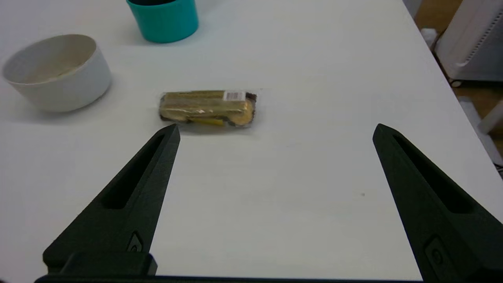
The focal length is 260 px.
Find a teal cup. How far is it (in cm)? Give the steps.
Position in the image: (165, 19)
Endpoints: (136, 21), (198, 21)
Apparent span = 198 - 136 = 62 px
True span ≈ 10.4 cm
Distance from the camera = focal length × true span / apparent span = 260 × 10.4 / 62 = 43.6 cm
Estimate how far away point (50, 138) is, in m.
0.312
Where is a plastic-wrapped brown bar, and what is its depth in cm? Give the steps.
Position in the image: (208, 108)
Endpoints: (159, 104), (255, 110)
Apparent span = √((255 - 159)² + (110 - 104)²) = 96 px
True span ≈ 11.3 cm
Distance from the camera = focal length × true span / apparent span = 260 × 11.3 / 96 = 30.6 cm
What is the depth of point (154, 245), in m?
0.230
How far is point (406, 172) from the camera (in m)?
0.097
